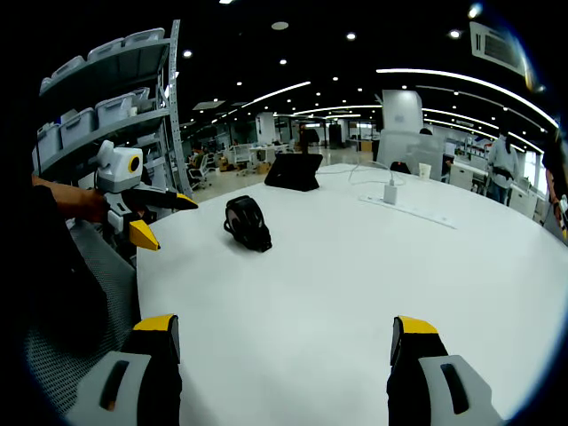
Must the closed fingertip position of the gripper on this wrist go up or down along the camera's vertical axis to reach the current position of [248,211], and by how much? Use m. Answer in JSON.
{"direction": "up", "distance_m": 0.085}

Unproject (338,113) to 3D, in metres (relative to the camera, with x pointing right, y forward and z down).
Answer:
(1.613, 4.899, -3.465)

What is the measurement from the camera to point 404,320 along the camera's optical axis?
86 millimetres

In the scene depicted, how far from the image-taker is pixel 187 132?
16.386 ft

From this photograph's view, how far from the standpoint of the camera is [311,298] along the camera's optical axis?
22.0cm

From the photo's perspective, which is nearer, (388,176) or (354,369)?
(354,369)

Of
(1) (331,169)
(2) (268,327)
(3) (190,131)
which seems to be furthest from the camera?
(3) (190,131)

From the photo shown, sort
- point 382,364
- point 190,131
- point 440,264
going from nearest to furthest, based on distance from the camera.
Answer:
point 382,364 < point 440,264 < point 190,131

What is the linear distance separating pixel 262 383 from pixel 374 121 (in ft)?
20.894

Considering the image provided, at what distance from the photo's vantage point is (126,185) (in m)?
0.204

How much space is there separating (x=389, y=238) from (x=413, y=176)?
66.6cm

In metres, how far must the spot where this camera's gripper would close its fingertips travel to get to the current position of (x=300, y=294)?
0.107

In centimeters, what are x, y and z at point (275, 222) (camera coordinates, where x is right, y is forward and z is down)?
(-2.4, 42.4, -0.7)

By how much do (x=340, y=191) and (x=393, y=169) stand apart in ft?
2.266

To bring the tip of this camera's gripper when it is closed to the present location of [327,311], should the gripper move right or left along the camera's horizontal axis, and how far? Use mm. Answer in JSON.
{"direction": "right", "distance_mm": 43}

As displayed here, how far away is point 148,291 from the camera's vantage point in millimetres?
241

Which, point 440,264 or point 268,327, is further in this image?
point 440,264

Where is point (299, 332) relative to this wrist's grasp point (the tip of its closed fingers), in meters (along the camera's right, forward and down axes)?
(0.010, 0.052, 0.052)

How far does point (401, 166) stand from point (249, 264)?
111.7 centimetres

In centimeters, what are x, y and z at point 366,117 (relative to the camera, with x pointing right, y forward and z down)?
(248.7, 478.4, -336.3)

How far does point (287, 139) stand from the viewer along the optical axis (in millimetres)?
5211

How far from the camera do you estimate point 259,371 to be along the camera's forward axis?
13.8 centimetres

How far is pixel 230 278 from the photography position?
26.7 centimetres

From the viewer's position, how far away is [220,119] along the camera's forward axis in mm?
5104

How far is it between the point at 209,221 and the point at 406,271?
466 millimetres

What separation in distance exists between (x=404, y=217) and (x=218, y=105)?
609.3cm

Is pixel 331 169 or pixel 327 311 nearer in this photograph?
pixel 327 311
